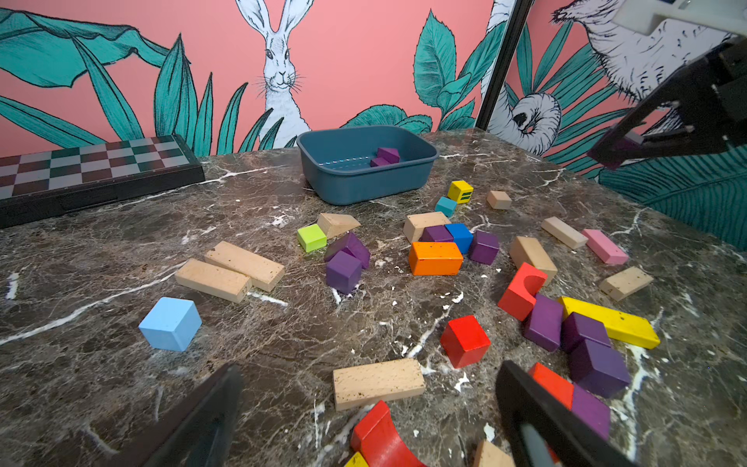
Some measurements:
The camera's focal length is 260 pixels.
forward gap from the gripper tips along the approach axis to the dark blue-grey storage bin at (364, 182) ... 33.7 centimeters
the dark blue-grey storage bin at (364, 182) sideways correction ... Left 0.4 centimeters
